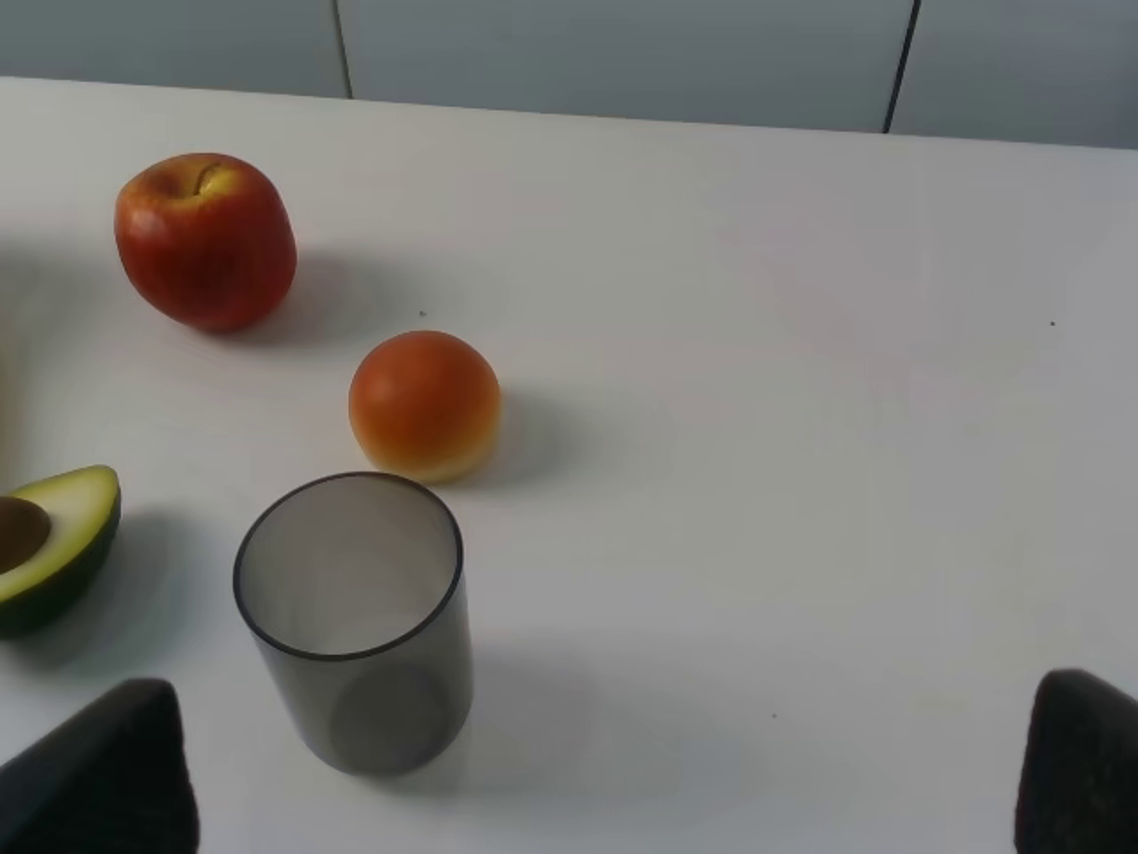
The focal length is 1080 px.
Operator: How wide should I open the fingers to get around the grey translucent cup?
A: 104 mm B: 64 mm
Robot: B
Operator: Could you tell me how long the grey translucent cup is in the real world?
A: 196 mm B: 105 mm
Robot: B
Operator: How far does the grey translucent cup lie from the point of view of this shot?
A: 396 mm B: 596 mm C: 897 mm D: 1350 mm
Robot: A
